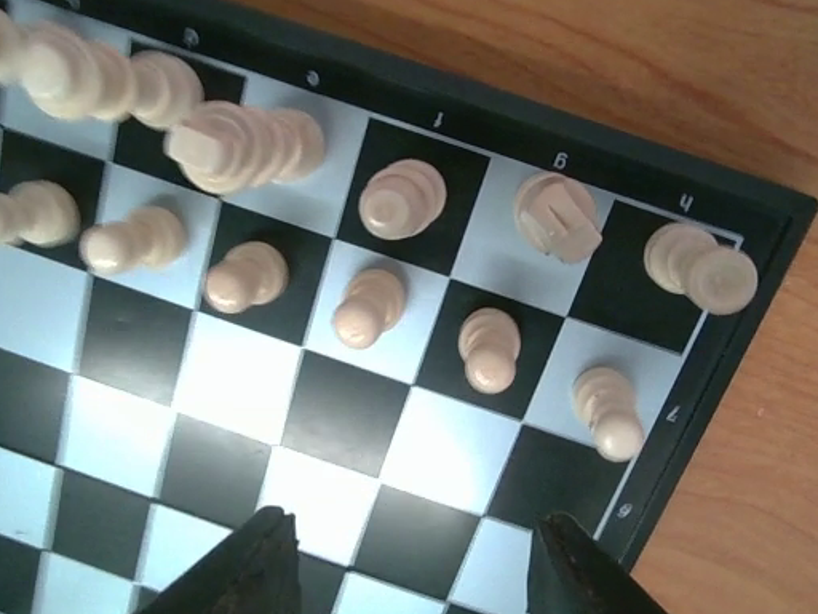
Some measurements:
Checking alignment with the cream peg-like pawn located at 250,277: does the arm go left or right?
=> Left
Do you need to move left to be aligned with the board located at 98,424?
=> Yes
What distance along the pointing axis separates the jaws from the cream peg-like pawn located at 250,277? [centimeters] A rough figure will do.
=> 6 centimeters
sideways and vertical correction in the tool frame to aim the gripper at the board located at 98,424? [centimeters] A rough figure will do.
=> 10 centimeters left, 4 centimeters down
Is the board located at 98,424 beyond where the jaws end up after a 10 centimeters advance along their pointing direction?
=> No
